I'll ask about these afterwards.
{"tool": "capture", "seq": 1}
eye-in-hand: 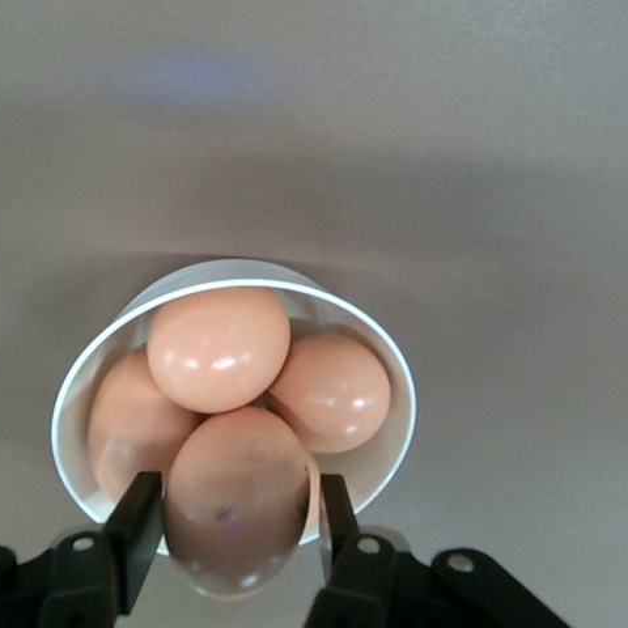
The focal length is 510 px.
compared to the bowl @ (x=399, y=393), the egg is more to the left in this shot.
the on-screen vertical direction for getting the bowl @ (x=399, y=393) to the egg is down
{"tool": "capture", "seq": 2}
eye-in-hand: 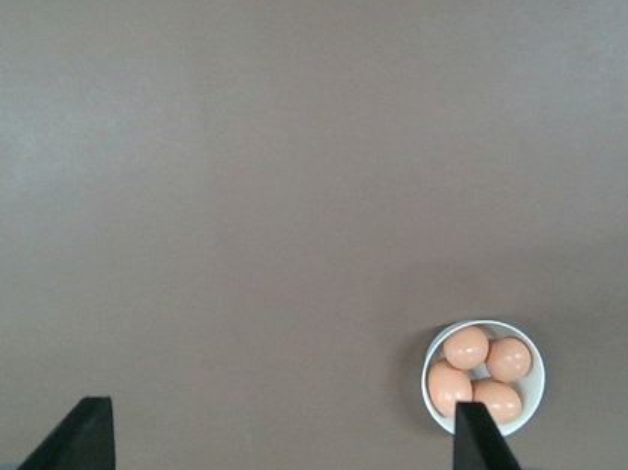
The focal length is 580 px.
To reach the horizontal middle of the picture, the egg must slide left.
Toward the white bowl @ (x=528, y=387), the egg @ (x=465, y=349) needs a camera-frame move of 6.5 cm right, 4.1 cm down and 1.7 cm forward.
